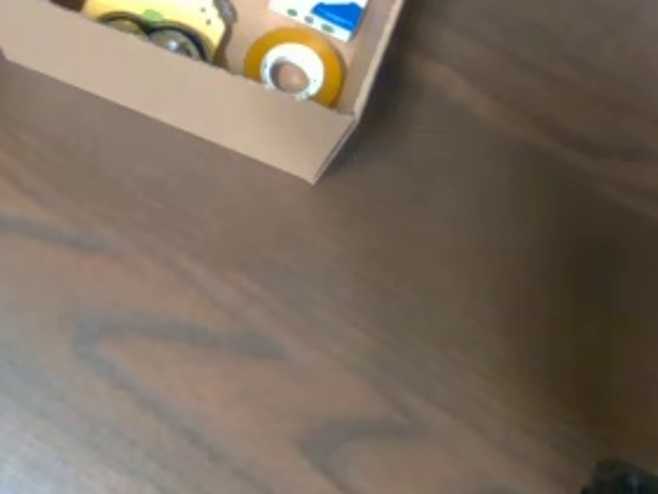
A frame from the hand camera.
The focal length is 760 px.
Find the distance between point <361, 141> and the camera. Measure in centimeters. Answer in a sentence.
It's 44.9 cm away.
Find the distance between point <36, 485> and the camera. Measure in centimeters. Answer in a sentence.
It's 36.9 cm away.
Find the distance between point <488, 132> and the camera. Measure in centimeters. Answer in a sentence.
It's 46.8 cm away.
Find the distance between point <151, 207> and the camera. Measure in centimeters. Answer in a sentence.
It's 41.2 cm away.
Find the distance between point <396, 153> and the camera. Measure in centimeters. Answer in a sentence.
It's 45.2 cm away.
